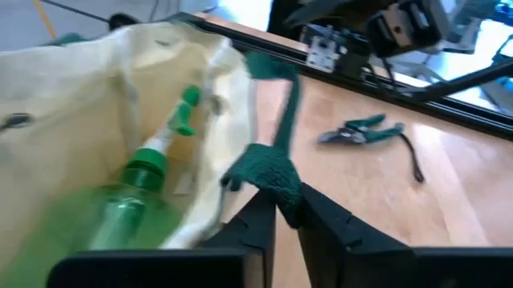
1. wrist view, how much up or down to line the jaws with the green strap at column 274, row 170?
Up: 1.6 centimetres
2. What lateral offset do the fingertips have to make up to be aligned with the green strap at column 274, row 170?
Left: 0.4 centimetres
